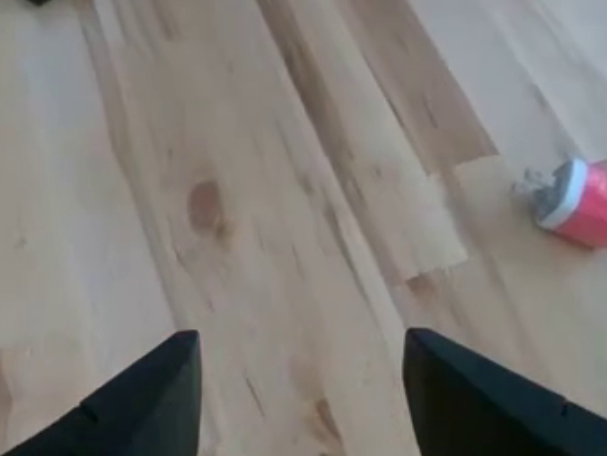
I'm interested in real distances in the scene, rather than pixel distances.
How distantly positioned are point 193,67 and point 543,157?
0.188 meters

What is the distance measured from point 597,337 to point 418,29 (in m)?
0.191

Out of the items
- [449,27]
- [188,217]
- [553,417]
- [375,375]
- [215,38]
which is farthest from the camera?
[449,27]

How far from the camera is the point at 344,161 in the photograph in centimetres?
29.3

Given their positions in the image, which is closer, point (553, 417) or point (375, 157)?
point (553, 417)

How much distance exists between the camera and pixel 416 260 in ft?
0.894

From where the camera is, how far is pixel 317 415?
232 millimetres

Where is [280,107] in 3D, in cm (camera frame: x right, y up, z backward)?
(-1.3, 6.2, -30.3)

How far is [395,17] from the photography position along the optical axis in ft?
1.134

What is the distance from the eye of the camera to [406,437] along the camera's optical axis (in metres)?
0.233

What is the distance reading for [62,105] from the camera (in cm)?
28.4

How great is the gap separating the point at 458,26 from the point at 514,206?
12.1 centimetres

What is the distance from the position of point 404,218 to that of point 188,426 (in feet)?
0.684

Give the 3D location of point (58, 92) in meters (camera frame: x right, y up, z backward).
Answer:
(-0.124, 0.068, -0.287)

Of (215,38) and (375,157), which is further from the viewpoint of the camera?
(215,38)

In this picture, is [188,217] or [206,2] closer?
[188,217]

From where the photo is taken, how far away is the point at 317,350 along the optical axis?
24.5 centimetres

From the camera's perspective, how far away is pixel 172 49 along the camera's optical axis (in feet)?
1.019

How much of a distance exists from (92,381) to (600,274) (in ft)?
0.768

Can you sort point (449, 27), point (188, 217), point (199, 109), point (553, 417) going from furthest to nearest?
point (449, 27) → point (199, 109) → point (188, 217) → point (553, 417)

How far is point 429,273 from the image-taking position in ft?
0.887

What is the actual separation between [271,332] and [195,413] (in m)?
0.153

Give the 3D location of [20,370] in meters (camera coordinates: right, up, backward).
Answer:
(-0.113, -0.057, -0.222)
